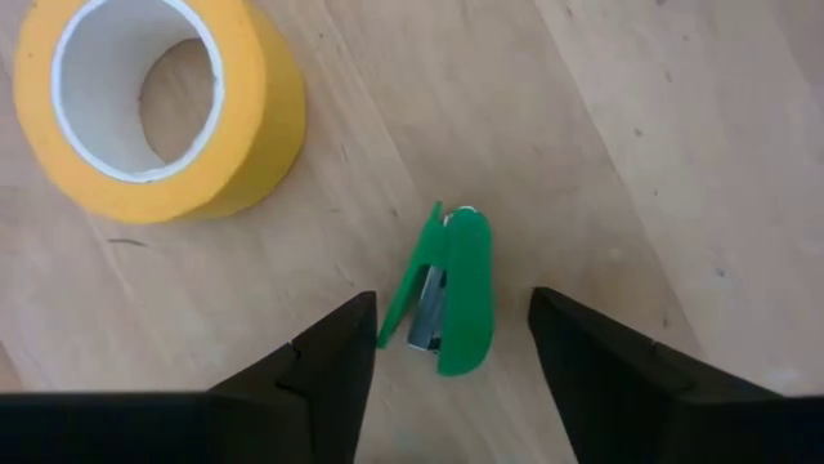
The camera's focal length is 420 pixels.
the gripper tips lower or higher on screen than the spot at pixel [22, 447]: higher
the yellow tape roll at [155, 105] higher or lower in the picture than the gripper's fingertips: higher
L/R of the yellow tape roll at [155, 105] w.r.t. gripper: left
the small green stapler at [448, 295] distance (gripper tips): 0.02 m
